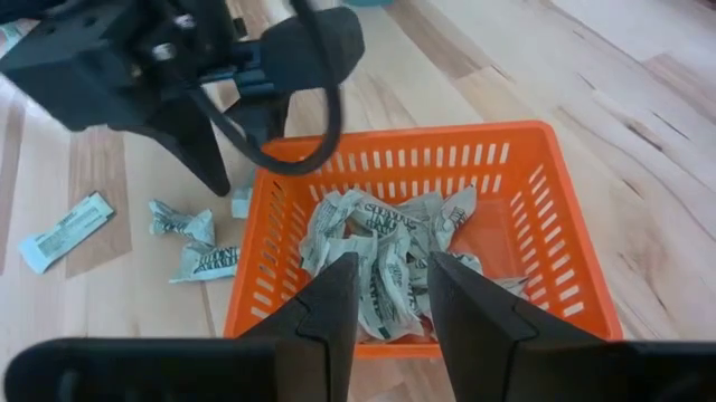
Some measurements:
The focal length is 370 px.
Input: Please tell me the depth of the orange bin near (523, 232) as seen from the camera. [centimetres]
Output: Approx. 20.2 cm.
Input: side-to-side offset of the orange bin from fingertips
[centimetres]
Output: 8.0 cm right.
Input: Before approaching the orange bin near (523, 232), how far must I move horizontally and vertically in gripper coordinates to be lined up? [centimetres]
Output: 8.0 cm right, 3.0 cm down.
